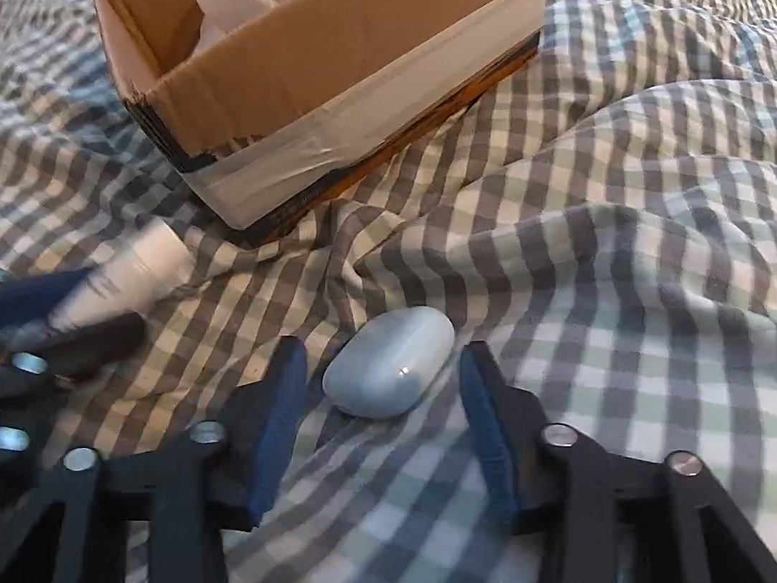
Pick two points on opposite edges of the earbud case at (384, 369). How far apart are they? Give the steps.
Actual size ~ 4.9 cm
Edges: (347, 413), (437, 310)
Size in pixels = sqrt((437 - 347)**2 + (413 - 310)**2) = 137 px
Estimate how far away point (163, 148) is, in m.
0.141
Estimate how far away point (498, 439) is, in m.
0.081
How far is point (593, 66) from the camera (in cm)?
23.1
